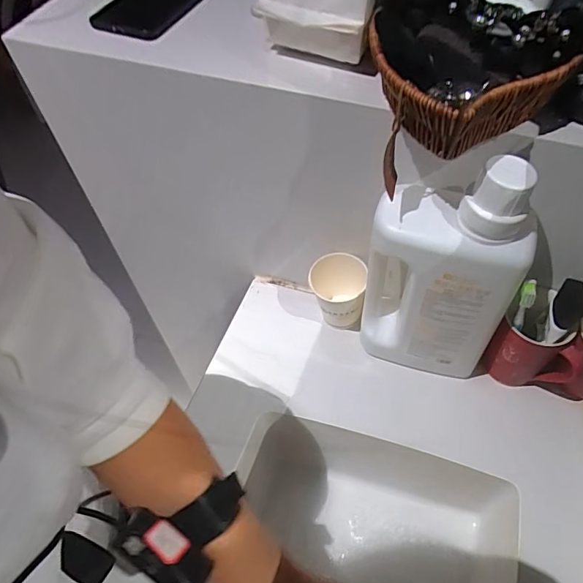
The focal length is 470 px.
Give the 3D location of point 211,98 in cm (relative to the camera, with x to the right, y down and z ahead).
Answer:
(-7.7, -19.2, 50.4)

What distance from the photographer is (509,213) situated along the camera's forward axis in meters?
0.40

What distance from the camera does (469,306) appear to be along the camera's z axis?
1.533ft

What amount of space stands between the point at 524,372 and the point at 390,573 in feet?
0.98

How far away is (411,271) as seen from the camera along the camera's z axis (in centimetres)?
46.2

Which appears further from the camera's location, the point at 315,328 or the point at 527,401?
the point at 315,328

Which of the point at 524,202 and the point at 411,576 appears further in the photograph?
the point at 411,576

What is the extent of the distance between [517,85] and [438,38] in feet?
0.26

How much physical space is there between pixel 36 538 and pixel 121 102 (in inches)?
17.46

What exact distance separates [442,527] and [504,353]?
24.1cm

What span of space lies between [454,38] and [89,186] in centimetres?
49.8

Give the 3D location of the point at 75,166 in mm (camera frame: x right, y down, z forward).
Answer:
(-275, -158, 653)

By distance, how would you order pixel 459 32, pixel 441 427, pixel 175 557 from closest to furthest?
pixel 175 557 → pixel 459 32 → pixel 441 427

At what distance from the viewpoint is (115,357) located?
1.097 ft

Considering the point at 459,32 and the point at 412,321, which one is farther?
the point at 412,321

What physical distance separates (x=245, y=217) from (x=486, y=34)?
339 millimetres

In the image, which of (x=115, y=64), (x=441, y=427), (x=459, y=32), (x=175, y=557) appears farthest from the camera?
(x=441, y=427)

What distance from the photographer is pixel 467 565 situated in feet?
1.73

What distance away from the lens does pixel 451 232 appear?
0.43 metres

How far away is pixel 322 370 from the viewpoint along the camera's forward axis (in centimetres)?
60.7

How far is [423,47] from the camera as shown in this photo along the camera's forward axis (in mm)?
396

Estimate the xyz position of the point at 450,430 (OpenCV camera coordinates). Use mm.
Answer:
(206, 181, 571)

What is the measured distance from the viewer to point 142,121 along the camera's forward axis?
1.846 ft
